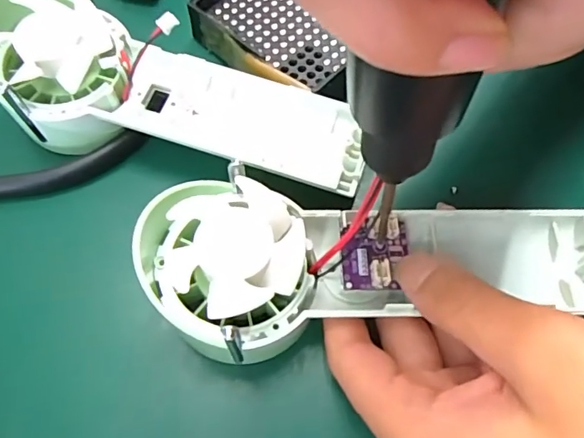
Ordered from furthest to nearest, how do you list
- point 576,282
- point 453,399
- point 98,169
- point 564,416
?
point 98,169 > point 576,282 > point 453,399 > point 564,416

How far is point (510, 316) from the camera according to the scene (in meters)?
0.136

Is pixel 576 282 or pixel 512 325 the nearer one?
pixel 512 325

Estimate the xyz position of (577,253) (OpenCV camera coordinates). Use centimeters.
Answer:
(11.6, 1.4, 20.0)

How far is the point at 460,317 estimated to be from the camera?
5.82 inches

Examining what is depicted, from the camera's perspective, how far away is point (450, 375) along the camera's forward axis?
0.171 metres

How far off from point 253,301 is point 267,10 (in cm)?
17.4

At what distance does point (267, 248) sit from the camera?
0.551 ft

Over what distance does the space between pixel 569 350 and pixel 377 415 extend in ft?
0.190

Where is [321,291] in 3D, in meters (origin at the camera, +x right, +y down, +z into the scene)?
(0.012, 0.028, 0.191)

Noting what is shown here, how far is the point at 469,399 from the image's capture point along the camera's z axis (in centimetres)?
13.9

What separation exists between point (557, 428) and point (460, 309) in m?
0.040

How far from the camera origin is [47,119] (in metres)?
0.213

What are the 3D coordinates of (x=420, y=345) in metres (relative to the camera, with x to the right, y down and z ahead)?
(0.047, 0.046, 0.180)

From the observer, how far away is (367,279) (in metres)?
0.183

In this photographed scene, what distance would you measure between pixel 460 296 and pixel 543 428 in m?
0.043

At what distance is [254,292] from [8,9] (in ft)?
0.559

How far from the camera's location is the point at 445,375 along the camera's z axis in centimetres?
17.1

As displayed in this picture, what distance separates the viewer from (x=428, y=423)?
0.137 m

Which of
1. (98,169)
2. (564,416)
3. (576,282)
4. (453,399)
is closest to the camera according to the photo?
(564,416)

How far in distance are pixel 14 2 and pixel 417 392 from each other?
225mm

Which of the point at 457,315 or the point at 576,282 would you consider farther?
the point at 576,282
